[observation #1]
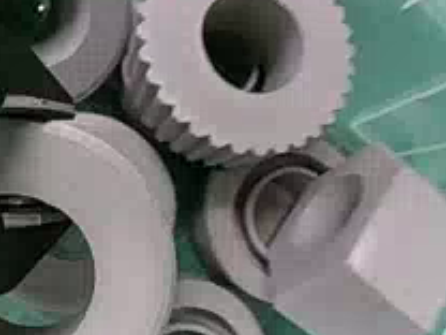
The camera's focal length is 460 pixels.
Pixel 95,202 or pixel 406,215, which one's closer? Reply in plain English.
Depth-wise, of pixel 406,215 and pixel 95,202, the nearer is pixel 95,202.
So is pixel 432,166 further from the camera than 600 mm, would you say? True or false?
False.
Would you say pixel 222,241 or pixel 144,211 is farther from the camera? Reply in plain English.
Depth comparison of pixel 222,241 and pixel 144,211: the farther is pixel 222,241.
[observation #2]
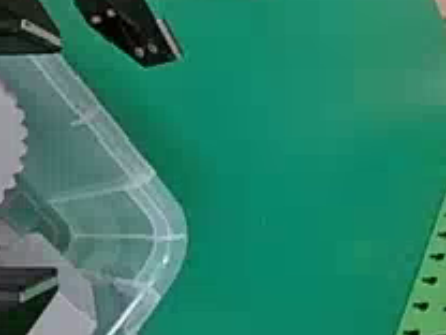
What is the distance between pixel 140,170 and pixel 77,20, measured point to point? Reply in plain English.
distance from pixel 140,170 to pixel 77,20 is roughly 206 mm
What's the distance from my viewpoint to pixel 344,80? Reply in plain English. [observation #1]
In camera coordinates, pixel 344,80 has a depth of 224 mm.
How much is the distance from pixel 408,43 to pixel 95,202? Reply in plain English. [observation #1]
The actual distance between pixel 408,43 and pixel 95,202 is close to 177 mm.
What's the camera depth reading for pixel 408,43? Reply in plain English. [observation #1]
Relative to the camera, pixel 408,43 sits at a depth of 233 mm.
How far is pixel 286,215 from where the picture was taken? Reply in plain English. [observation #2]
Pixel 286,215 lies at roughly 562 mm from the camera.
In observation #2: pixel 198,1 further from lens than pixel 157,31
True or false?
True.
